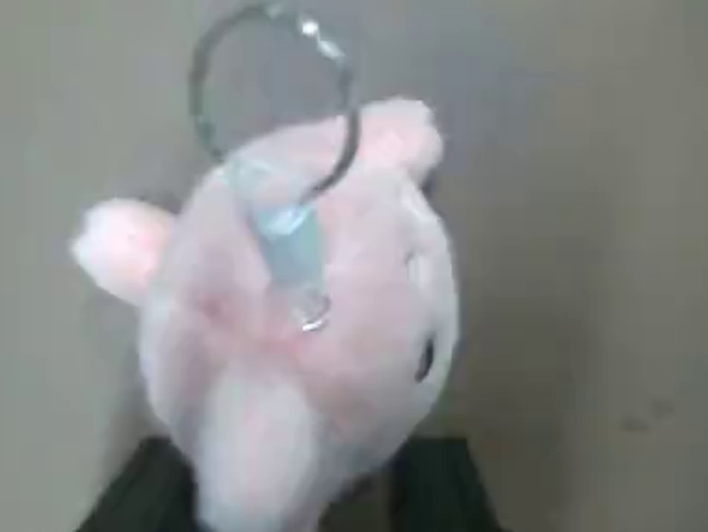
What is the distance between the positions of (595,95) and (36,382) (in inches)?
7.07

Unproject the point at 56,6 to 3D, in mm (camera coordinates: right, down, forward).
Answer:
(-85, -74, 201)

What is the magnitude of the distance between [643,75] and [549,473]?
0.119 m

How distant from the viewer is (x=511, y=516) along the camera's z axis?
20.8cm

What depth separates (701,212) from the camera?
20.9 centimetres

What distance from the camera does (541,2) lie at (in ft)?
0.679

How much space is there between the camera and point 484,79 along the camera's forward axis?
20.6cm

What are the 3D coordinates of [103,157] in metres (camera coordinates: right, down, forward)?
(-0.071, -0.031, 0.202)

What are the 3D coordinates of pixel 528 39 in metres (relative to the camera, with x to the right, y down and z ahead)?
(0.051, -0.066, 0.207)

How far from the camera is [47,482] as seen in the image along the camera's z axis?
0.202 metres

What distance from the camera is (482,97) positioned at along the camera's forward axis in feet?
0.677

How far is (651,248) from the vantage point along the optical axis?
0.209 metres

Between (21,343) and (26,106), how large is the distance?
67 millimetres

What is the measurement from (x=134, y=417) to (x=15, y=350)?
0.125ft

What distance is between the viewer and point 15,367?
201 mm

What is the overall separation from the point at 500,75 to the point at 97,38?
116mm

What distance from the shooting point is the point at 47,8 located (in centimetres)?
20.1

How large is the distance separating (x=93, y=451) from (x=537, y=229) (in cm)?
14.1
